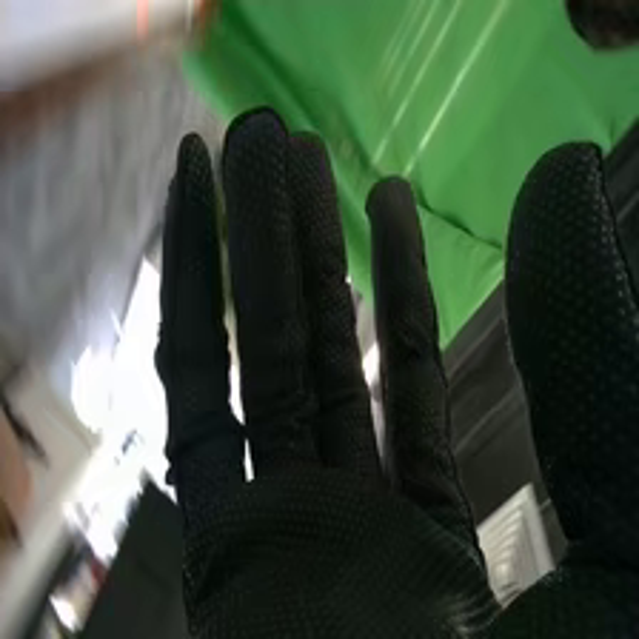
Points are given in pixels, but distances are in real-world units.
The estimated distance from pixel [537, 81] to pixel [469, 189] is 279 millimetres.
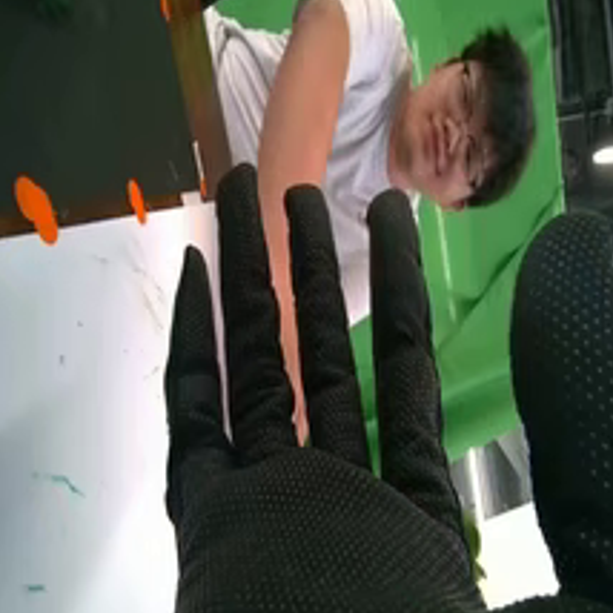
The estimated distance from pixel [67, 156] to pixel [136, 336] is 71 millimetres.
